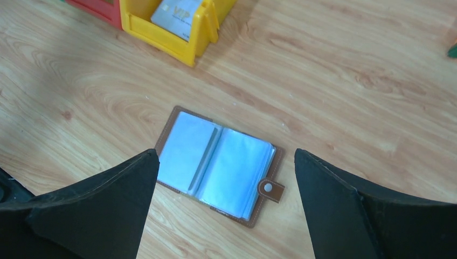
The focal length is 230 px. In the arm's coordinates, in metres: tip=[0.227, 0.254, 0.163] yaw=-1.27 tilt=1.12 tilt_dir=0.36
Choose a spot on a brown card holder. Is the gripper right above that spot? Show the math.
Brown card holder: at (270, 190)
Where the gripper would land: (237, 169)
Gap right in the picture: about 0.038 m
Gap up in the picture: about -0.024 m
Picture right, in the arm's axes = (cos(yaw), sin(yaw)) = (cos(-1.27), sin(-1.27)) = (0.296, -0.955)
Picture up, in the arm's axes = (-sin(yaw), cos(yaw)) = (0.955, 0.296)
Move = gap right * picture right + gap up * picture up = 0.038 * (0.296, -0.955) + (-0.024) * (0.955, 0.296) = (-0.012, -0.043) m
Goal = tip + move = (0.227, 0.254) + (-0.012, -0.043) = (0.215, 0.211) m
Length of the move = sqrt((-0.012)^2 + (-0.043)^2) = 0.045 m
Lined up (within 0.02 m)? 0.045 >= 0.02, so no
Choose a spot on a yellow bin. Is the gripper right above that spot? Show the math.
Yellow bin: at (150, 31)
Where the gripper would land: (237, 169)
Gap right in the picture: about -0.109 m
Gap up in the picture: about 0.179 m
Picture right, in the arm's axes = (cos(yaw), sin(yaw)) = (cos(-1.27), sin(-1.27)) = (0.296, -0.955)
Picture up, in the arm's axes = (-sin(yaw), cos(yaw)) = (0.955, 0.296)
Move = gap right * picture right + gap up * picture up = -0.109 * (0.296, -0.955) + 0.179 * (0.955, 0.296) = (0.139, 0.157) m
Goal = tip + move = (0.227, 0.254) + (0.139, 0.157) = (0.366, 0.411) m
Length of the move = sqrt(0.139^2 + 0.157^2) = 0.210 m
Lined up (within 0.02 m)? 0.210 >= 0.02, so no
